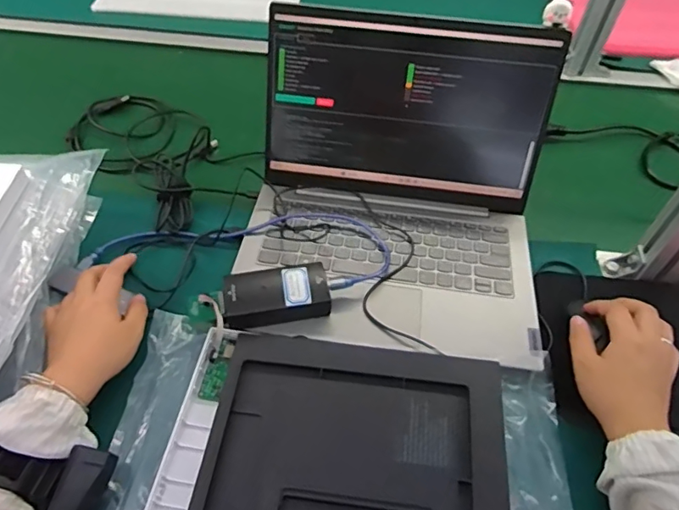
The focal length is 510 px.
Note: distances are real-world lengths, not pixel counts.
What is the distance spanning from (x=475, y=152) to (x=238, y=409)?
39.6cm

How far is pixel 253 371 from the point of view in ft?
1.556

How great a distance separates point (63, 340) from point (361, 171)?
1.237 feet

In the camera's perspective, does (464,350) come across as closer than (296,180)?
Yes

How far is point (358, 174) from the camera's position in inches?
25.14

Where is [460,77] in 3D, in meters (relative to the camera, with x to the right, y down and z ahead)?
(0.135, -0.198, 0.577)

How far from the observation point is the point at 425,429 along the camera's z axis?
0.433 m

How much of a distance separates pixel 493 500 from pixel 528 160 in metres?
0.386

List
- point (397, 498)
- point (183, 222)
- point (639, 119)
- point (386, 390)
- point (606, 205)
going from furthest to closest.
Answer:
point (639, 119)
point (606, 205)
point (183, 222)
point (386, 390)
point (397, 498)

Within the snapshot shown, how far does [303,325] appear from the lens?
0.510 m

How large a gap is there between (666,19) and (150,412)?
113.7 centimetres

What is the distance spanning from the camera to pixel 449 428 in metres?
0.434

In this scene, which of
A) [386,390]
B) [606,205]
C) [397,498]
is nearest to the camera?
[397,498]

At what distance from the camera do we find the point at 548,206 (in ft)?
2.334

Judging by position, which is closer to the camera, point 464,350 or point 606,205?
point 464,350

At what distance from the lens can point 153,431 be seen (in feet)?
1.477

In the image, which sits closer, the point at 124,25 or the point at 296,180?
the point at 296,180

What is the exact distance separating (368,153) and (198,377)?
0.328 meters

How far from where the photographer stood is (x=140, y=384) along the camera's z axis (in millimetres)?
479

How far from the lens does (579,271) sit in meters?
0.592

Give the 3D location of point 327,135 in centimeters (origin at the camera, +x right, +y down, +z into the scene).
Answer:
(-1.5, -14.4, 62.1)

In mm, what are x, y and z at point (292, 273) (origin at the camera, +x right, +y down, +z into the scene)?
(-48, 19, 517)

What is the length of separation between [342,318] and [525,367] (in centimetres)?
18.3
